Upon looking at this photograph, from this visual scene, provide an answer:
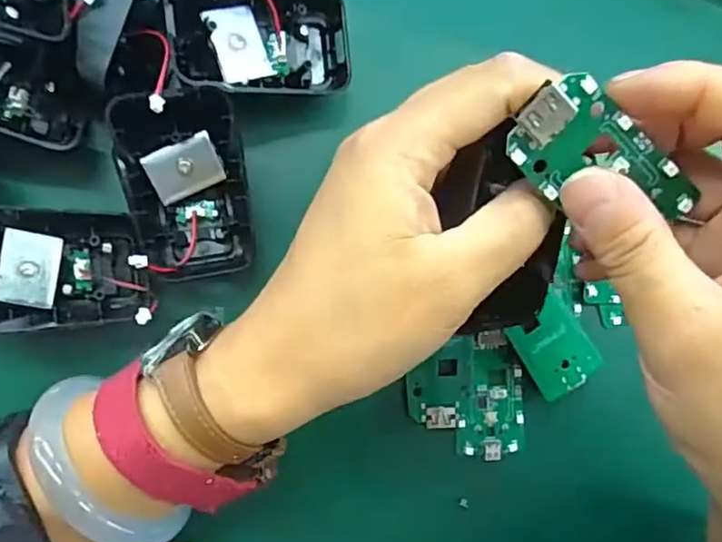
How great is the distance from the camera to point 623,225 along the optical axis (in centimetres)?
16.7

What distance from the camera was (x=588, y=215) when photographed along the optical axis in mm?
173

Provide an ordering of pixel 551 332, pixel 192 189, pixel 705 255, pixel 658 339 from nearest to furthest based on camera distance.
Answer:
pixel 658 339 < pixel 705 255 < pixel 192 189 < pixel 551 332

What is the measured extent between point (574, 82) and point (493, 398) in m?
0.152

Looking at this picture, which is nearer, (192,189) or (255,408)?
(255,408)

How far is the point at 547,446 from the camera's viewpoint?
277 mm

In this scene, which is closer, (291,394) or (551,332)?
(291,394)

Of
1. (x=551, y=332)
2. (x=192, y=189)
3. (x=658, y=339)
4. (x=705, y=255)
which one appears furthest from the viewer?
(x=551, y=332)

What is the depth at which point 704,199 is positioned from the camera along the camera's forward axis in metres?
0.189

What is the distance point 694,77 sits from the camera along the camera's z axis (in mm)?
160

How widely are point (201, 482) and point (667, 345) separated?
14.4cm

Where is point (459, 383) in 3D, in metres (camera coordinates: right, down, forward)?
(0.045, 0.052, 0.270)

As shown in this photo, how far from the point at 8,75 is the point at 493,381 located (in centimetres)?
23.6

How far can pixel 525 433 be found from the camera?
0.910ft

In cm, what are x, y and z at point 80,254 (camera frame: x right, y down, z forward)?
(-11.2, -0.5, 24.6)

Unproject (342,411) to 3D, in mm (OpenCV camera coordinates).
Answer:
(-8, 68, 284)

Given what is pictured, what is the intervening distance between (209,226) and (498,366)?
14.2cm

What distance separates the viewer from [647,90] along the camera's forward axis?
6.49 inches

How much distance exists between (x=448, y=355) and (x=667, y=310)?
122mm

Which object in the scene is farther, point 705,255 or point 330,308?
point 705,255

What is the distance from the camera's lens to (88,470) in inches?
7.74

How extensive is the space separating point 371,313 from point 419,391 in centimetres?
11.4

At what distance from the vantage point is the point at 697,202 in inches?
7.51
